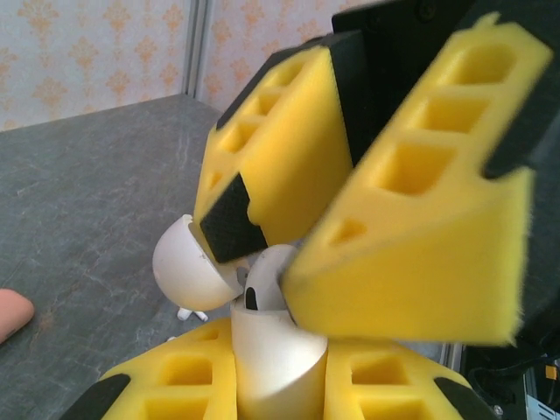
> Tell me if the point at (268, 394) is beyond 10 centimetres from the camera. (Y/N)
N
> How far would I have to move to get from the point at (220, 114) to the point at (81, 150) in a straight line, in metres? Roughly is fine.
approximately 0.34 metres
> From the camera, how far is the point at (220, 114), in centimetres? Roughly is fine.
approximately 80 centimetres
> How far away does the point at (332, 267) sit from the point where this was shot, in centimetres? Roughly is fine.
approximately 5 centimetres
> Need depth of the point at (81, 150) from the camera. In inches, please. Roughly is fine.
approximately 22 inches
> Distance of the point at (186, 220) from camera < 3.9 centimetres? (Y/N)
N
